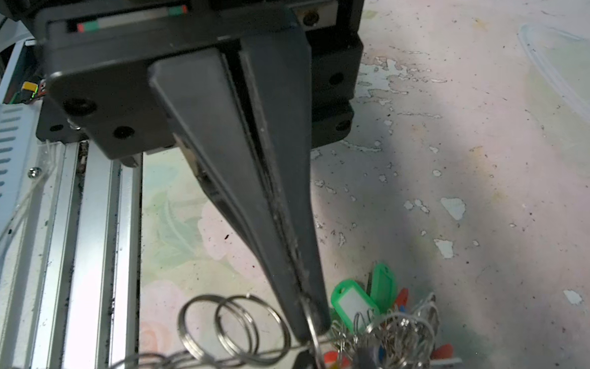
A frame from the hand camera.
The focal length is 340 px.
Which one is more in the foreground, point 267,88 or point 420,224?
point 267,88
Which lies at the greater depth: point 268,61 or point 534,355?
point 534,355
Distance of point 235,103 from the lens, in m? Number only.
0.095
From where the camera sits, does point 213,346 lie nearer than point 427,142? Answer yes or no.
yes
